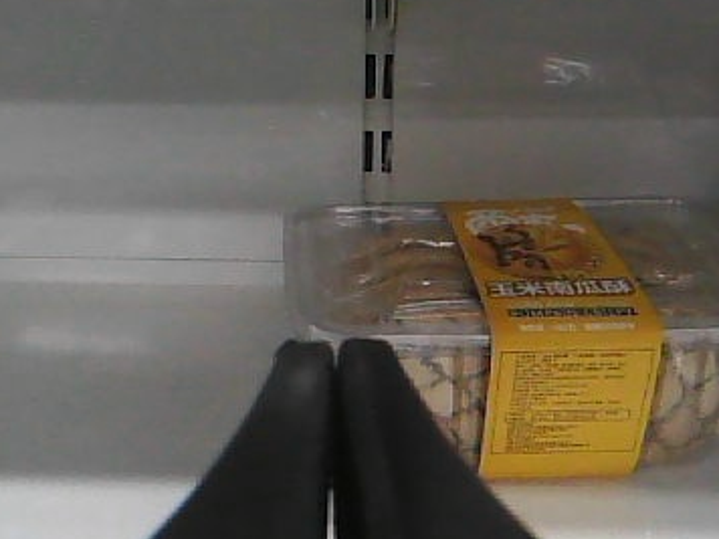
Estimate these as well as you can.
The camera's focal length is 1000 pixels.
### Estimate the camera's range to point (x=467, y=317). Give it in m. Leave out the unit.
0.438

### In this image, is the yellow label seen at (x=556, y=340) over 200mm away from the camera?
yes

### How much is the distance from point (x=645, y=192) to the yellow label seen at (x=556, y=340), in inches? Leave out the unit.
9.0

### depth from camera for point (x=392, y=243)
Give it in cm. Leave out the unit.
51.4

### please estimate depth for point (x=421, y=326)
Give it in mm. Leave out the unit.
437

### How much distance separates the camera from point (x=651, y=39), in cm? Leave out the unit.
58.0

